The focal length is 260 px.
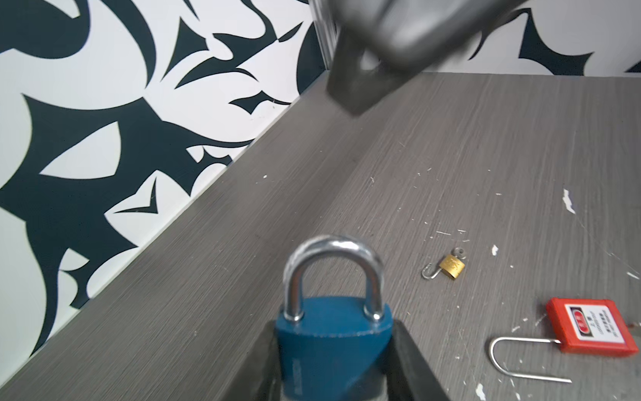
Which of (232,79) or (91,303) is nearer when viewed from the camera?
(91,303)

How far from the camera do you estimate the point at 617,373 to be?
204 millimetres

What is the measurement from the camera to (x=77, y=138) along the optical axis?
40.6 centimetres

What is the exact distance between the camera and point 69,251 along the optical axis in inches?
17.09

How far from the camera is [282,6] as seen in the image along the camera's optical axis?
2.017 ft

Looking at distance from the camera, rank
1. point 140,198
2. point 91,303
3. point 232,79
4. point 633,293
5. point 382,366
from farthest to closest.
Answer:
point 232,79 → point 140,198 → point 91,303 → point 633,293 → point 382,366

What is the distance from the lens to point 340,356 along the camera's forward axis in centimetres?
8.1

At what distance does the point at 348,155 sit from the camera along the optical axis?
1.558 feet

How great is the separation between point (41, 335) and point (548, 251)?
0.723m

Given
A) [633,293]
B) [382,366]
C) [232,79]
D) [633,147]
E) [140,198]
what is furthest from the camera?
[232,79]

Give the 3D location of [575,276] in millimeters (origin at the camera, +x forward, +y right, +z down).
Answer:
(252, 261, 73)

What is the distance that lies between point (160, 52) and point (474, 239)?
1.873 feet

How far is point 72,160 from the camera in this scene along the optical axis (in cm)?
40.9

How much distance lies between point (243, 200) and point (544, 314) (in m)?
0.441

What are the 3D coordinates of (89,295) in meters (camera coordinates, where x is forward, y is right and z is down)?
(0.469, -0.396, 0.153)

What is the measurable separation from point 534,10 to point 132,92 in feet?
2.383

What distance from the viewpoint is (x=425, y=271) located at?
30.2 centimetres

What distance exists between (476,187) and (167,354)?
456 mm

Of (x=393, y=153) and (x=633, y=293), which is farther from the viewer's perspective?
(x=393, y=153)

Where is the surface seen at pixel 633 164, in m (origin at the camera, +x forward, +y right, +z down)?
(0.302, 0.394, -0.042)

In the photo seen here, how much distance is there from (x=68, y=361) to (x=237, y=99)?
497 mm

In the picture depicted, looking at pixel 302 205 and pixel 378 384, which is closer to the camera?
pixel 378 384

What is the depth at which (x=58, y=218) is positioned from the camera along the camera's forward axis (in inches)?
16.35
